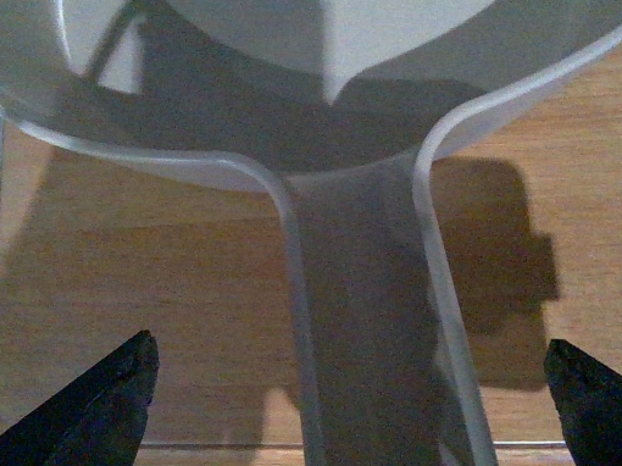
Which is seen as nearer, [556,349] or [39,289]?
[556,349]

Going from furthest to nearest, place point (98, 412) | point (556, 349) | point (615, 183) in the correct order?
point (615, 183)
point (556, 349)
point (98, 412)

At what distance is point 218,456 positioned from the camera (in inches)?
6.06

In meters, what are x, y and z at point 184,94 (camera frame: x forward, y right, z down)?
(0.174, -0.045, -0.049)

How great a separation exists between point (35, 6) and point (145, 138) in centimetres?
6.1

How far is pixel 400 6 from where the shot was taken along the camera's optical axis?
16.8cm

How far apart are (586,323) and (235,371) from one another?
11.0 centimetres

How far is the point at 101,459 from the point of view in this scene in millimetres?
79

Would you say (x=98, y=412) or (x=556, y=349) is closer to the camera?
(x=98, y=412)

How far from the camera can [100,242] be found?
17.1 centimetres

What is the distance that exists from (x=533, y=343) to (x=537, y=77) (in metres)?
0.085

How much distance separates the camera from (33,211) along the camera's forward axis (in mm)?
176

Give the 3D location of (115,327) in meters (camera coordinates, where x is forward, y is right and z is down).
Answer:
(0.165, -0.067, 0.033)

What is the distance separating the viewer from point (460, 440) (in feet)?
0.265

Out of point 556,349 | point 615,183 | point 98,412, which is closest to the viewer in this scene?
point 98,412

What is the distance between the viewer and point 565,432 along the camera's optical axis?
9.5cm

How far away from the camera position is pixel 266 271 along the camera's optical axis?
162 millimetres

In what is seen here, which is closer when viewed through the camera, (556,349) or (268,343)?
(556,349)

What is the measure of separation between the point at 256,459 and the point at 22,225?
11.8cm

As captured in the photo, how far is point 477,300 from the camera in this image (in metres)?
0.151

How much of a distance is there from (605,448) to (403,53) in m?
0.129

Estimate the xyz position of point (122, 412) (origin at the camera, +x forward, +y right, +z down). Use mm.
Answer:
(85, -34, 32)

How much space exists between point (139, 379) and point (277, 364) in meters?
0.070
